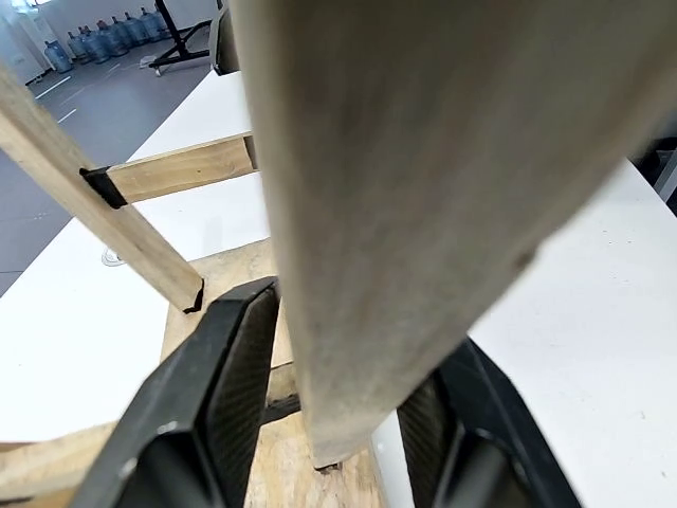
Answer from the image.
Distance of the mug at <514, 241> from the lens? No mug in view, so I can't say.
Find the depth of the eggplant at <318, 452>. This image doesn't seem to have an eggplant in it.
